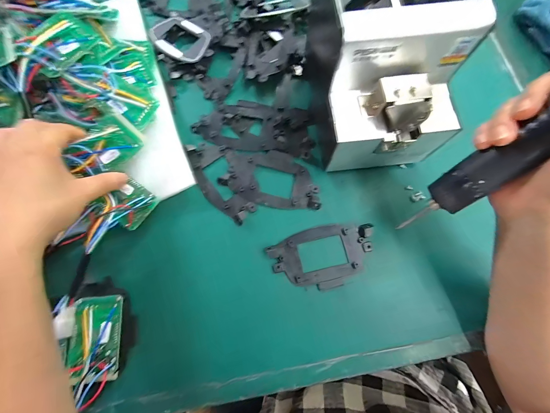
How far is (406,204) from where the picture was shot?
0.312 metres

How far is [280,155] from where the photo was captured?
1.054 ft

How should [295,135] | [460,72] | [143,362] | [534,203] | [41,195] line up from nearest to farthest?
[534,203] → [41,195] → [143,362] → [295,135] → [460,72]

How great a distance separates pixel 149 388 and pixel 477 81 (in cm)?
59.1

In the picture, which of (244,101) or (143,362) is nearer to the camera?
(143,362)

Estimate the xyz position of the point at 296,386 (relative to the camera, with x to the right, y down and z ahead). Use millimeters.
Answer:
(22, 188, 260)

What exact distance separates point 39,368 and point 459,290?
39.8cm

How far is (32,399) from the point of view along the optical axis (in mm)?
182

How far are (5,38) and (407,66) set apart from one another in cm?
40.6

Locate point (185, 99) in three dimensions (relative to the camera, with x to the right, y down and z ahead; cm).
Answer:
(-12.8, -15.1, 35.2)

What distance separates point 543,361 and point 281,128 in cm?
34.7

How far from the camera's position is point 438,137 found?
26.1cm

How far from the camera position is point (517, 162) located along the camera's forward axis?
0.622 feet

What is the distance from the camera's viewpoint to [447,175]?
8.44 inches

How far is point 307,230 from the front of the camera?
0.302 m

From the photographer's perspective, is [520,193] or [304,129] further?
[304,129]

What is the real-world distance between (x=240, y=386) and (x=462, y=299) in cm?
25.8

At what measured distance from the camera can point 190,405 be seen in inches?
9.88

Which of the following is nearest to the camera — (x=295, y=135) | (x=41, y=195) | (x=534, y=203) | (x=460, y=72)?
(x=534, y=203)

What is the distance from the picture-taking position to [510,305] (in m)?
0.228

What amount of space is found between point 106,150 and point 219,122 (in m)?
0.138

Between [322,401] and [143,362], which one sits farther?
[322,401]

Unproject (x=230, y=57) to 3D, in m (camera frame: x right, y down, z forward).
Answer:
(-0.065, -0.217, 0.361)
